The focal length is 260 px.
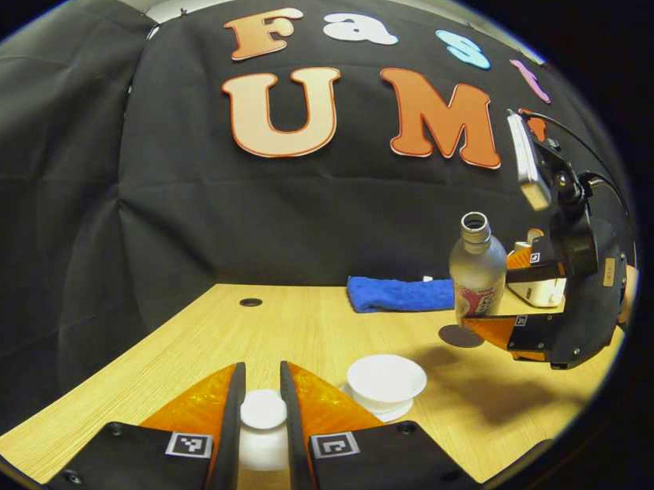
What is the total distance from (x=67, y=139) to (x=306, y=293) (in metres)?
0.747

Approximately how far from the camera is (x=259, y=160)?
1.991ft

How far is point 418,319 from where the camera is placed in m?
0.495

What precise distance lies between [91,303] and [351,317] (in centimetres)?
61.9

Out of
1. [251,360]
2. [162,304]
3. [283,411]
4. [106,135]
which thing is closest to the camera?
[283,411]

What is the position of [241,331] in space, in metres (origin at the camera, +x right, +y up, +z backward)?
(-0.152, -0.183, -0.421)

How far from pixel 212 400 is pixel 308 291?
59.4 centimetres

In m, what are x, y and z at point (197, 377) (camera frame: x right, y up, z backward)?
(-0.163, -0.204, -0.262)

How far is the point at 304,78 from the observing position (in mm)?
551

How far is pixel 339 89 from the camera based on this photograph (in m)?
0.569

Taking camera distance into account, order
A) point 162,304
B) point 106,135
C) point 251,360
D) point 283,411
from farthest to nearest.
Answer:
point 162,304 → point 106,135 → point 251,360 → point 283,411

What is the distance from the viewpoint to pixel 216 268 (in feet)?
2.161

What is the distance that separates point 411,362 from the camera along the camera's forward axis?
0.801ft

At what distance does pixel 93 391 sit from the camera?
0.514 feet

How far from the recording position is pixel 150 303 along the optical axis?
607mm

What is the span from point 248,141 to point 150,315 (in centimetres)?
66.2

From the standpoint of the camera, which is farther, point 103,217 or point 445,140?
point 445,140

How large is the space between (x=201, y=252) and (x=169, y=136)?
0.395m

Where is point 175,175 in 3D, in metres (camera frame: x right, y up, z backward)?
(-0.392, 0.224, -0.569)

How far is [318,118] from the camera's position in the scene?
588 mm

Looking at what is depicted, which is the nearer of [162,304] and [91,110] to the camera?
[91,110]

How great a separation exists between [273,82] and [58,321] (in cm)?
86.6

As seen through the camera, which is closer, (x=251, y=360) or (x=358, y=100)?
(x=251, y=360)
